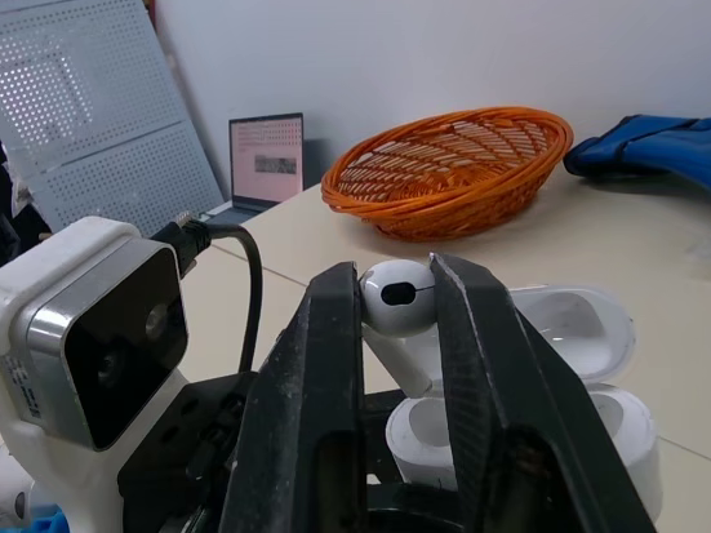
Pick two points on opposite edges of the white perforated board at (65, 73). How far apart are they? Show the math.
Real span ~ 35.3 cm
Opposite edges: (43, 6), (93, 152)
Apparent span = sqrt((93 - 43)**2 + (152 - 6)**2) = 154 px
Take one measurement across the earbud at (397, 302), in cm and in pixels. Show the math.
Real span ~ 1.5 cm
Opposite edges: (396, 260), (399, 337)
Apparent span = sqrt((399 - 396)**2 + (337 - 260)**2) = 77 px
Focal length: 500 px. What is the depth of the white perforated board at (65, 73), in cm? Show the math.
Depth = focal length * real span / apparent span = 500 * 35.3 / 154 = 114.6 cm
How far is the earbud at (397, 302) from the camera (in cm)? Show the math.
Depth = focal length * real span / apparent span = 500 * 1.5 / 77 = 9.7 cm
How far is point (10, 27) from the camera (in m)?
1.145
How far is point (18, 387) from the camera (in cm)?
11.0
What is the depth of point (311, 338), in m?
0.071
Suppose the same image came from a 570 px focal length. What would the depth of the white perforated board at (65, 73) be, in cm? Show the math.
Depth = focal length * real span / apparent span = 570 * 35.3 / 154 = 130.7 cm
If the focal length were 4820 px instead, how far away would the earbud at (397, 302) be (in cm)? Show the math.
Depth = focal length * real span / apparent span = 4820 * 1.5 / 77 = 93.9 cm
